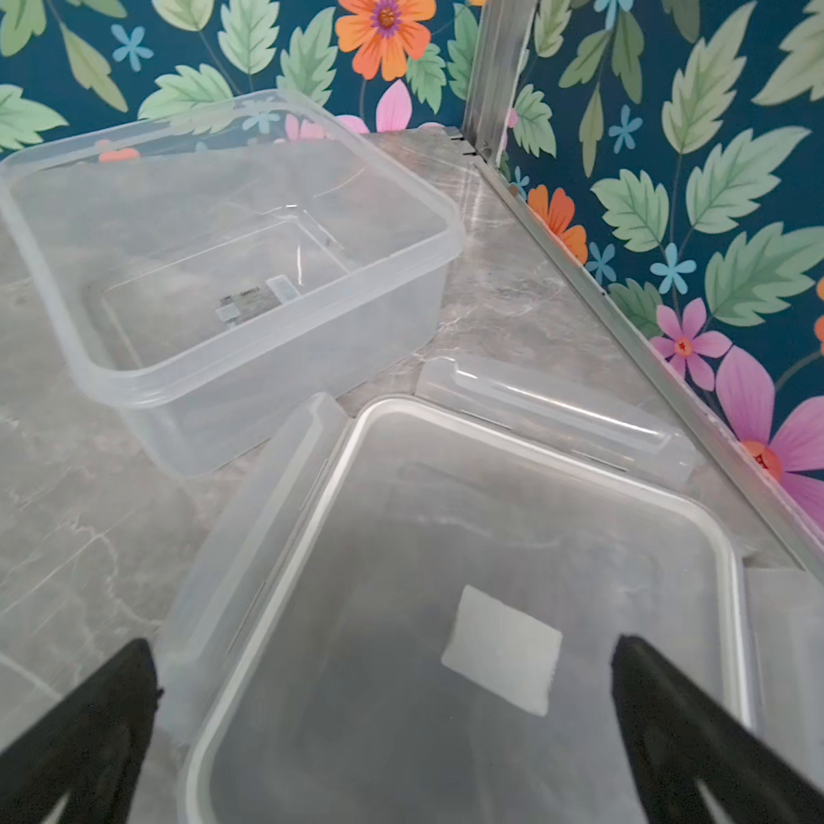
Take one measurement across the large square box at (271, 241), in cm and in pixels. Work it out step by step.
True span ~ 17.7 cm
Endpoints: (58, 337), (414, 177)
Span in the image = sqrt((414 - 58)**2 + (337 - 177)**2) = 390 px
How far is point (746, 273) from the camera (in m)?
0.277
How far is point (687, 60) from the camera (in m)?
0.288
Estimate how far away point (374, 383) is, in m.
0.249
